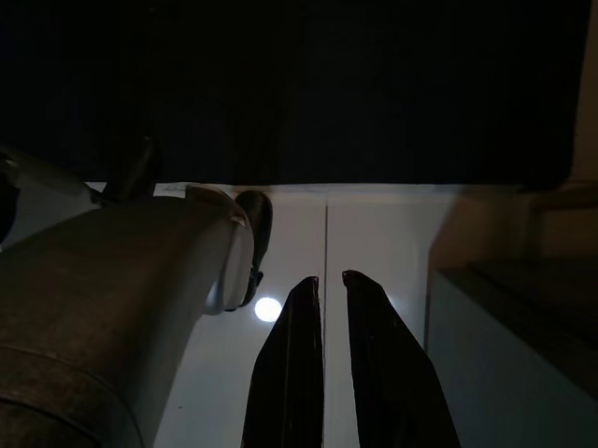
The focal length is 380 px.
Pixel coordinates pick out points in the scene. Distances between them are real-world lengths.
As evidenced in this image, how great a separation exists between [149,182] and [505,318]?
51.7cm

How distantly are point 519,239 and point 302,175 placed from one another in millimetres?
368

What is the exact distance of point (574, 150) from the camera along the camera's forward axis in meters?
0.588

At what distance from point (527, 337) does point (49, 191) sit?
0.491 metres

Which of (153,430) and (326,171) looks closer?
(153,430)

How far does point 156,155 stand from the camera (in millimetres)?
585

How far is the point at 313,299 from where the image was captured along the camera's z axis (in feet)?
0.305

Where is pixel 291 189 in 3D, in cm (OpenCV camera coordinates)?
(-1.2, -4.9, 60.3)

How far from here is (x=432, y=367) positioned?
73mm

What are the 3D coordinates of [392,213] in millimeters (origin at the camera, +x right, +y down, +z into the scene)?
(151, -10, 611)

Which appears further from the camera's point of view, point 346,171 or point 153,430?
point 346,171

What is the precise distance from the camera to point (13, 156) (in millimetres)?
314

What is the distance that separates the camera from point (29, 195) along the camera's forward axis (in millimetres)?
316

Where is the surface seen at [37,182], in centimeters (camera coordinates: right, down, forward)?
(-22.7, -3.2, 32.7)

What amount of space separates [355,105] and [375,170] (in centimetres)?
10.4

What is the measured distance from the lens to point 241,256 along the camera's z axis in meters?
0.329

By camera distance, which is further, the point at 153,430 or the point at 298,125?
the point at 298,125

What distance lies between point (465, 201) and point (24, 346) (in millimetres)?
613

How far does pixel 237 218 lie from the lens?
300 millimetres

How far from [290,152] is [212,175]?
0.127 meters

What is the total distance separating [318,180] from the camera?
1.973 feet
